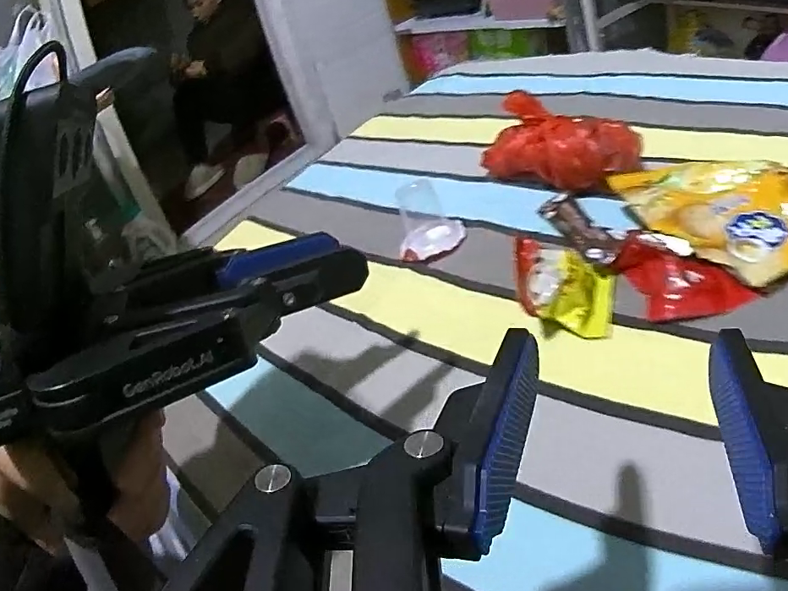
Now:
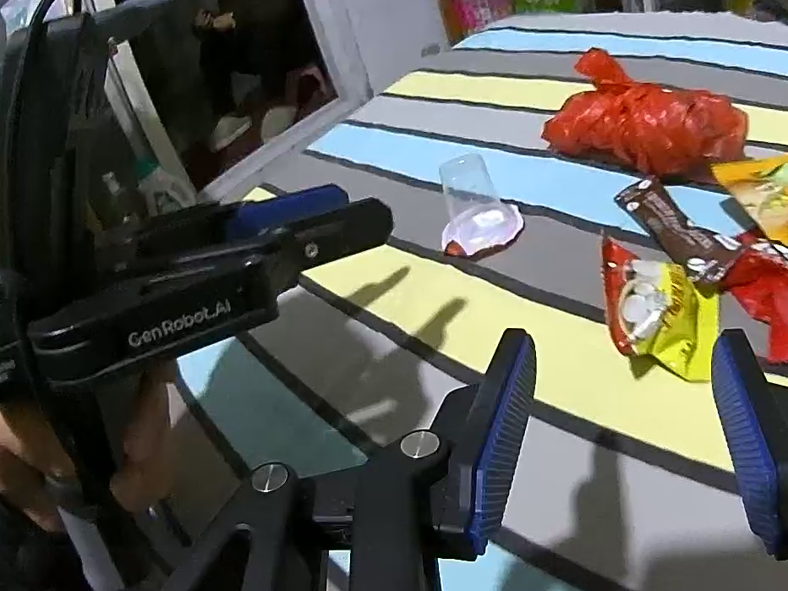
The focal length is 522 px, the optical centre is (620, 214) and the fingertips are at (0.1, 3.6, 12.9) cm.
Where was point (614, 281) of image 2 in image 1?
[524, 265]
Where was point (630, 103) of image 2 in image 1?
[545, 132]
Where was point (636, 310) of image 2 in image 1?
[539, 284]
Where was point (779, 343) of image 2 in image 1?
[655, 307]
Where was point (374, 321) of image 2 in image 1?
[349, 317]
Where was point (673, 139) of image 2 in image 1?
[580, 158]
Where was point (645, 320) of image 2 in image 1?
[546, 291]
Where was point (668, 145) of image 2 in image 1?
[575, 163]
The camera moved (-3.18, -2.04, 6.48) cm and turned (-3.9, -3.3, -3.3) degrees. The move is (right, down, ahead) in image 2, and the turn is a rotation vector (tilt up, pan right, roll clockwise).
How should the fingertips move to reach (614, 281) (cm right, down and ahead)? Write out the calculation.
In image 1: (524, 265)
Lens distortion: small
With the camera's turn undone = (524, 265) rotated by (3.9, 3.3, 3.3) degrees = (553, 224)
Parallax in x = 553 - 614 = -61 px
Pixels from centre = 553 - 620 = -67 px
Depth = (focal length * move right - pixels from centre * move ahead) / parallax = (522 * (-3.18) - (-67) * 6.48) / (-61) = (-1659.96 - (-434.16)) / (-61) = -1225.8 / (-61) = 20.1 cm
Right of the camera = (x - centre x) * depth / focal length = (614 - 620) * 20.1 / 522 = -0.2 cm
Down from the camera = (y - centre y) * depth / focal length = (281 - 214) * 20.1 / 522 = 2.6 cm
Offset = (right, down, depth) - fingertips = (-0.2, 2.6, 20.1) - (0.1, 3.6, 12.9) = (-0.3, -1.0, 7.2) cm
If I closed now, would that point be between the fingertips? no
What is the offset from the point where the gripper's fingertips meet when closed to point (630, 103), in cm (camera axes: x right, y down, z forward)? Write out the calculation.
In image 1: (545, 132)
Lens distortion: small
With the camera's turn undone = (545, 132) rotated by (3.9, 3.3, 3.3) degrees = (581, 92)
Parallax in x = 581 - 630 = -49 px
Pixels from centre = 581 - 620 = -39 px
Depth = (focal length * move right - pixels from centre * move ahead) / parallax = (522 * (-3.18) - (-39) * 6.48) / (-49) = (-1659.96 - (-252.72)) / (-49) = -1407.24 / (-49) = 28.7 cm
Right of the camera = (x - centre x) * depth / focal length = (630 - 620) * 28.7 / 522 = 0.5 cm
Down from the camera = (y - centre y) * depth / focal length = (103 - 214) * 28.7 / 522 = -6.1 cm
Offset = (right, down, depth) - fingertips = (0.5, -6.1, 28.7) - (0.1, 3.6, 12.9) = (0.4, -9.7, 15.8) cm
If I closed now, would that point be between the fingertips? no
